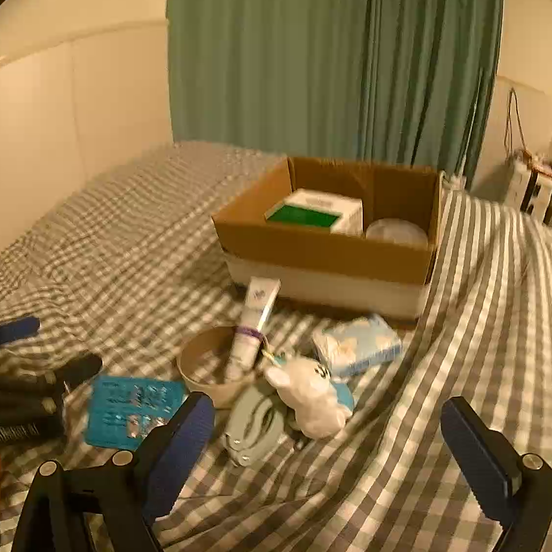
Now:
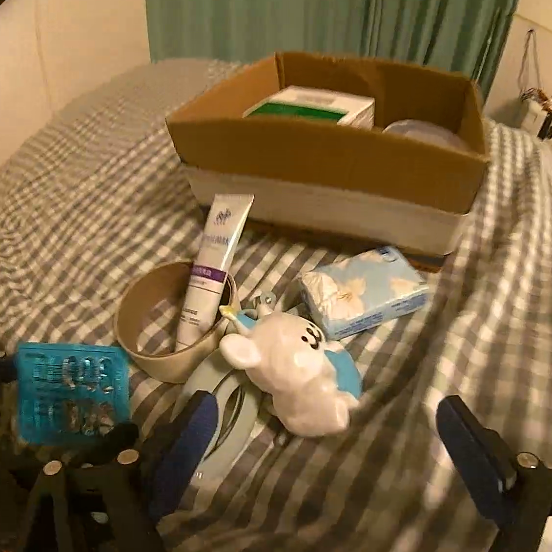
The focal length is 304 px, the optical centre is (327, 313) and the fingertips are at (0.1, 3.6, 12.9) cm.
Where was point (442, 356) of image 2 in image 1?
[410, 384]
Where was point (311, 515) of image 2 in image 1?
[319, 487]
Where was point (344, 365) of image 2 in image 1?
[343, 391]
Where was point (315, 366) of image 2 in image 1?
[323, 388]
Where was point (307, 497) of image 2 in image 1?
[317, 475]
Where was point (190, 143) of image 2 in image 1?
[230, 239]
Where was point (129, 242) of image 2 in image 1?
[177, 308]
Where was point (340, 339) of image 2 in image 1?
[340, 377]
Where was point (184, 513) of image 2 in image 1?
[226, 497]
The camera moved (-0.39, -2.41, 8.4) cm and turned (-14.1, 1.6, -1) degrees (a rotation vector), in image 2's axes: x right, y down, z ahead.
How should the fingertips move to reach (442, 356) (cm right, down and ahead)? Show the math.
Match in image 1: (410, 384)
Lens distortion: small
With the camera's turn undone = (410, 384) rotated by (14.1, -1.6, 1) degrees = (398, 309)
Shift in y = 309 - 356 = -47 px
Pixels from centre = 309 - 313 = -4 px
Depth = (focal length * move down - pixels from centre * move ahead) / shift = (304 * (-2.41) - (-4) * 8.4) / (-47) = (-732.64 - (-33.6)) / (-47) = -699.04 / (-47) = 14.9 cm
Right of the camera ≈ 6.0 cm
Down from the camera ≈ 2.2 cm
Offset = (right, down, depth) - fingertips = (6.0, 2.2, 14.9) - (0.1, 3.6, 12.9) = (5.9, -1.4, 2.0) cm
Between the fingers? no
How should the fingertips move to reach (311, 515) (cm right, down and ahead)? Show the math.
Match in image 1: (319, 487)
Lens distortion: large, but it has little effect on this depth
With the camera's turn undone = (319, 487) rotated by (14.1, -1.6, 1) degrees = (310, 398)
Shift in y = 398 - 515 = -117 px
Pixels from centre = 398 - 313 = 85 px
Depth = (focal length * move down - pixels from centre * move ahead) / shift = (304 * (-2.41) - 85 * 8.4) / (-117) = (-732.64 - 714) / (-117) = -1446.64 / (-117) = 12.4 cm
Right of the camera ≈ -0.8 cm
Down from the camera ≈ 9.8 cm
Offset = (right, down, depth) - fingertips = (-0.8, 9.8, 12.4) - (0.1, 3.6, 12.9) = (-0.9, 6.2, -0.5) cm
Between the fingers? no
